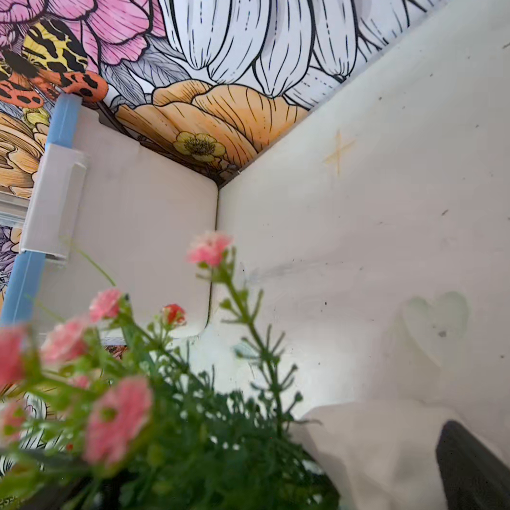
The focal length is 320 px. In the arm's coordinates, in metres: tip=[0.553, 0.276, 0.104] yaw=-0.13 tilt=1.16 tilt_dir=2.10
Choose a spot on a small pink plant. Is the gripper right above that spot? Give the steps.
Small pink plant: at (107, 432)
Going straight down, the gripper lands at: (453, 420)
Gap right in the image ≈ 0.002 m
Gap up in the image ≈ 0.005 m (as if seen from straight overhead; perspective puts the point's pixel below the landing spot)
Image right, in the arm's axes = (cos(yaw), sin(yaw)) = (cos(-0.13), sin(-0.13)) = (0.992, -0.130)
Image up, in the arm's axes = (-sin(yaw), cos(yaw)) = (0.130, 0.992)
Move = gap right × image right + gap up × image up = 0.002 × (0.992, -0.130) + 0.005 × (0.130, 0.992) = (0.003, 0.005) m
Goal = tip + move = (0.553, 0.276) + (0.003, 0.005) = (0.556, 0.281) m
Distance to move = √(0.003² + 0.005²) = 0.006 m
Lined up (within 0.02 m)? 0.006 < 0.02, so yes
